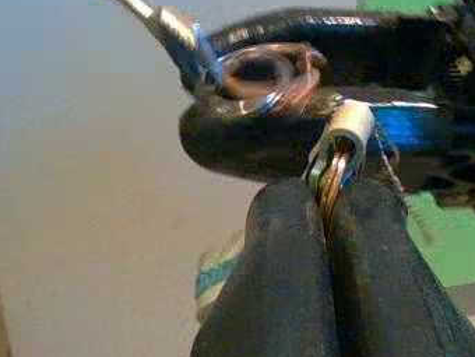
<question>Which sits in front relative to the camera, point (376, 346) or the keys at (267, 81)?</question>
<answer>point (376, 346)</answer>
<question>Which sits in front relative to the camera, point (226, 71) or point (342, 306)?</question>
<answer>point (342, 306)</answer>
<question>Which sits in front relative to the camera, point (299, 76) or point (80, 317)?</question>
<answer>point (299, 76)</answer>
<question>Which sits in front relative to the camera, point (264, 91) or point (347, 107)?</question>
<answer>point (347, 107)</answer>
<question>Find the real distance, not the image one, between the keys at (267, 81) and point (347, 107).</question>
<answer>35 millimeters</answer>
